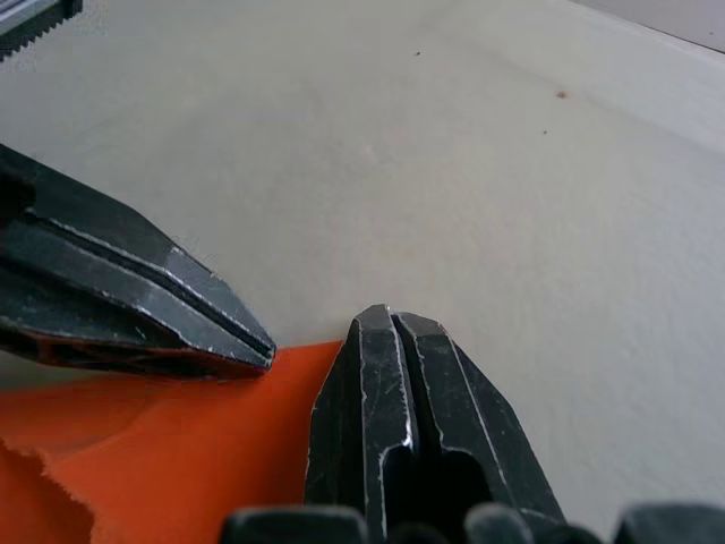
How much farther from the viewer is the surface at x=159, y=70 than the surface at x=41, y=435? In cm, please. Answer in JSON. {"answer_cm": 7.5}
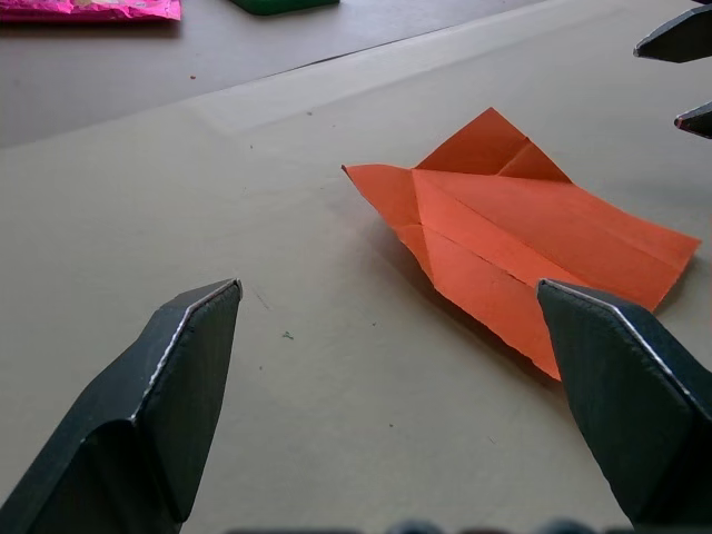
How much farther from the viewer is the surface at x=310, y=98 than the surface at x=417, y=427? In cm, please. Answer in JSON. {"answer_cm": 14.9}
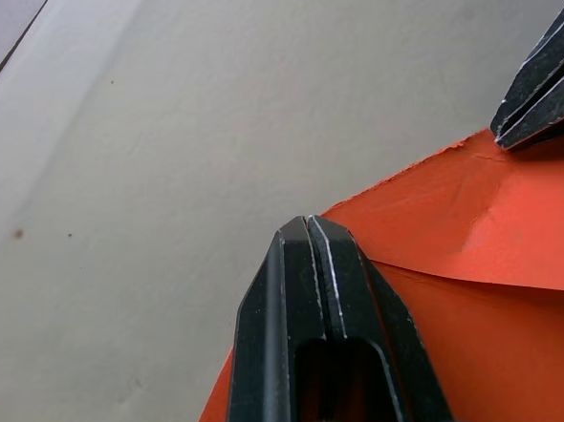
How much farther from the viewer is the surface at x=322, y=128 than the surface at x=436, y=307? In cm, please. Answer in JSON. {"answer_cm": 2.5}
